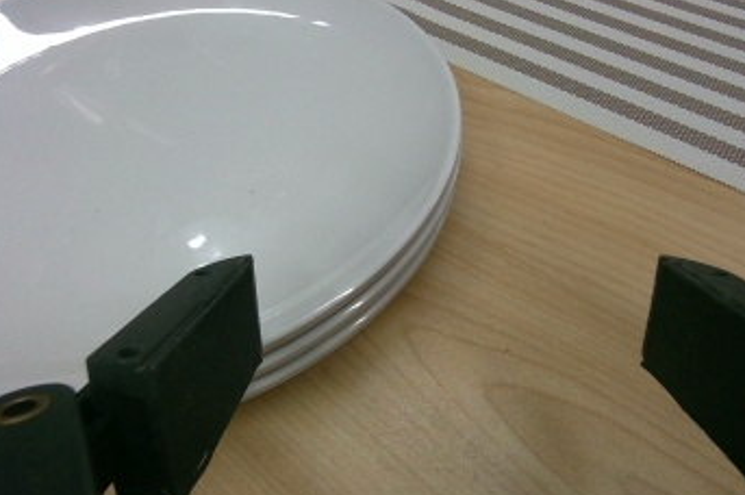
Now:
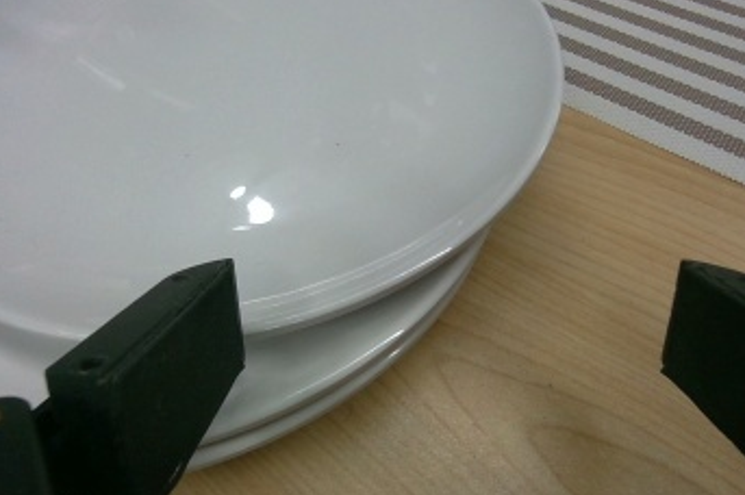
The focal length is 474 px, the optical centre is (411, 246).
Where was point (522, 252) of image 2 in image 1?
[486, 233]
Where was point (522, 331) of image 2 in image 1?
[484, 302]
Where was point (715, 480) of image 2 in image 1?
[651, 430]
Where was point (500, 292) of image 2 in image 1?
[465, 268]
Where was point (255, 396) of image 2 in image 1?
hidden
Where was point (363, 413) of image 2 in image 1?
[337, 374]
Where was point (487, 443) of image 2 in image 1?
[448, 400]
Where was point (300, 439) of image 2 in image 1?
[280, 397]
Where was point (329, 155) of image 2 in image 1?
[310, 147]
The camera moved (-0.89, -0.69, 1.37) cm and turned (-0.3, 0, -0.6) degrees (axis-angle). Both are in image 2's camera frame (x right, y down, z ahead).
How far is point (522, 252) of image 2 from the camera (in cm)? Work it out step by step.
Same point in image 1: (486, 233)
Lens distortion: small
With the camera's turn undone = (486, 233) rotated by (0.3, 0, 0.6) degrees = (486, 231)
Disparity in x = 486 - 522 = -36 px
Pixels from centre = 486 - 411 = 75 px
Depth = (focal length * move right - pixels from centre * move ahead) / disparity = (474 * (-0.89) - 75 * 1.37) / (-36) = (-421.86 - 102.75) / (-36) = -524.61 / (-36) = 14.6 cm
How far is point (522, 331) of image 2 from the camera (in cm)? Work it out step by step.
Same point in image 1: (484, 302)
Lens distortion: small
With the camera's turn undone = (484, 302) rotated by (0.3, 0, 0.6) degrees = (483, 300)
Disparity in x = 483 - 522 = -39 px
Pixels from centre = 483 - 411 = 72 px
Depth = (focal length * move right - pixels from centre * move ahead) / disparity = (474 * (-0.89) - 72 * 1.37) / (-39) = (-421.86 - 98.64) / (-39) = -520.5 / (-39) = 13.3 cm
